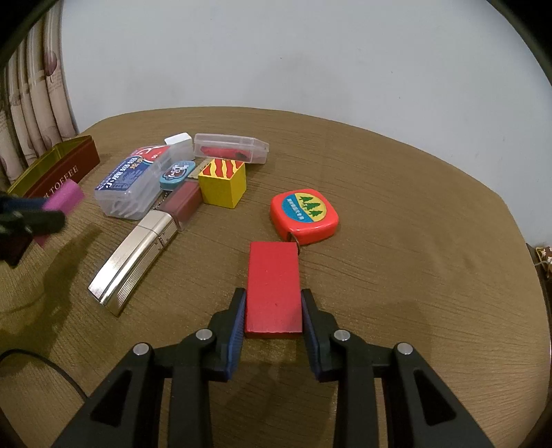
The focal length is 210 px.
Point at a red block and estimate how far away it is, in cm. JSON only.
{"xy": [273, 288], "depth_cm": 11.5}
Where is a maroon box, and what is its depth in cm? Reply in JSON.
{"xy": [183, 203], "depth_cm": 15.7}
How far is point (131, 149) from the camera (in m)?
0.297
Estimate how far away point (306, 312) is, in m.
0.097
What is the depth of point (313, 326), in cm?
8.4
